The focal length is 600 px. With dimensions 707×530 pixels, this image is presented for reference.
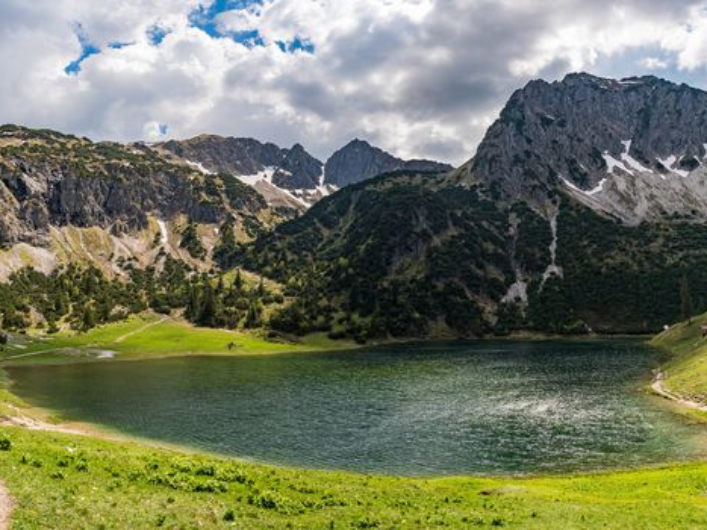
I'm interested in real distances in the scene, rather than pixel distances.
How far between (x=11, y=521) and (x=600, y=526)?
2971 cm

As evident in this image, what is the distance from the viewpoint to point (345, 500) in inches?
1418

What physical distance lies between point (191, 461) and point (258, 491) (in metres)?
8.15

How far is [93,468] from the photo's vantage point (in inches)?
1402

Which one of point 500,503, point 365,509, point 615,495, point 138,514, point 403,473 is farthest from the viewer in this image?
point 403,473

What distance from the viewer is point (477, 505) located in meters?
39.1

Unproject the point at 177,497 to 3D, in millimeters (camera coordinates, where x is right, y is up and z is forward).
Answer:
(-9280, -12285, 31339)

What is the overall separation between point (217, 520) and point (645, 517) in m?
25.9

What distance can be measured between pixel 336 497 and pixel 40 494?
16636mm

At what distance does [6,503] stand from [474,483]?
40.9 meters

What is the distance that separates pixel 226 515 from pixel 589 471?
50749mm

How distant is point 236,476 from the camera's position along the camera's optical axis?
123 ft

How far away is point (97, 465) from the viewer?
120 feet

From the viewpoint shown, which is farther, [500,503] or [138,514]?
[500,503]

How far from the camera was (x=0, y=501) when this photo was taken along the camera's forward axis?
26072 mm

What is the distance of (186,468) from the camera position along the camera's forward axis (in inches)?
1505

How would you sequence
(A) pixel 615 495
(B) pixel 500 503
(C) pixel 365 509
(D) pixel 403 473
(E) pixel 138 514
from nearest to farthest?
(E) pixel 138 514 < (C) pixel 365 509 < (B) pixel 500 503 < (A) pixel 615 495 < (D) pixel 403 473

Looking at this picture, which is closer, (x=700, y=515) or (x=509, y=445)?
(x=700, y=515)

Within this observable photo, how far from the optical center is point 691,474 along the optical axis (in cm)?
5736

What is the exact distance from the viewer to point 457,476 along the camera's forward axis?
215ft

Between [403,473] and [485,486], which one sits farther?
[403,473]

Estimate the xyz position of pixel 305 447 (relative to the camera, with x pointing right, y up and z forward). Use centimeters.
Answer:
(-651, -2440, 7976)

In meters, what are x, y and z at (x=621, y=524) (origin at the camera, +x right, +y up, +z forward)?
(15.21, -14.79, 34.52)
